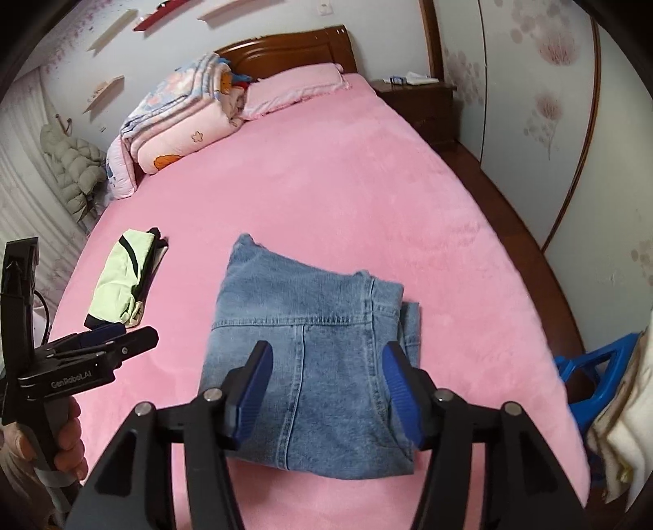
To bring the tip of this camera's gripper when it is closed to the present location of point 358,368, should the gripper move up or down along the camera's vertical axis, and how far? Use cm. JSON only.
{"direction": "down", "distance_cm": 6.9}

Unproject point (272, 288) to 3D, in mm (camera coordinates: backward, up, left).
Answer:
(-347, -13, 77)

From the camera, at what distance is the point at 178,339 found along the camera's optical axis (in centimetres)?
39.5

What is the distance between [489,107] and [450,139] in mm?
496

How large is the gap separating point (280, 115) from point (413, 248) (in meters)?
1.06

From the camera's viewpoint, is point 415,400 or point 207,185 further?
point 207,185

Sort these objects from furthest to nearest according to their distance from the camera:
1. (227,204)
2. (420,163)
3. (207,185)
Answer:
(207,185)
(227,204)
(420,163)

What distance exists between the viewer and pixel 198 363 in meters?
0.36

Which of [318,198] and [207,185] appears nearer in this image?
[318,198]

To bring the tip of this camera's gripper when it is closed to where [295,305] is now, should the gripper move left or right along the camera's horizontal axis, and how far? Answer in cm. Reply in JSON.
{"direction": "left", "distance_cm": 4.3}

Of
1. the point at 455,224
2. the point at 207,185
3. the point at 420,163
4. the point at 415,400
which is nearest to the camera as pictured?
the point at 415,400

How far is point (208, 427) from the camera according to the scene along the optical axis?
6.0 cm

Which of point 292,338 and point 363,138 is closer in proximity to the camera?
point 292,338

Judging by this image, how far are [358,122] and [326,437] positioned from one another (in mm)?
904

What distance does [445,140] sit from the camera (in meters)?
1.40

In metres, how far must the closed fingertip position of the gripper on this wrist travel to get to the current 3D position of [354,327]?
0.18

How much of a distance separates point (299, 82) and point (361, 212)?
1172 millimetres

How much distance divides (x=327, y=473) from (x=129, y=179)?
1621 mm

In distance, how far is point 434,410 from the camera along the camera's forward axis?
2.79 inches

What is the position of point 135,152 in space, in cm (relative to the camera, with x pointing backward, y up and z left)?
(-98.3, 74.2, 111.5)

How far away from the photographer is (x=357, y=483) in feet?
0.70

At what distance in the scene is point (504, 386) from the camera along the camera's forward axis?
232mm

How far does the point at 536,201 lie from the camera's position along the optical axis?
0.82m

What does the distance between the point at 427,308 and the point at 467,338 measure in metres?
0.07

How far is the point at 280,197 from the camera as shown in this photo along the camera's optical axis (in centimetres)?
56.8

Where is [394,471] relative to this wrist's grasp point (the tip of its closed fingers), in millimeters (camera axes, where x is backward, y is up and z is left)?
(-64, -161, -68)

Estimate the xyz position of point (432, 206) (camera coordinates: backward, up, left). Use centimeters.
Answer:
(-43.2, 13.9, -20.1)
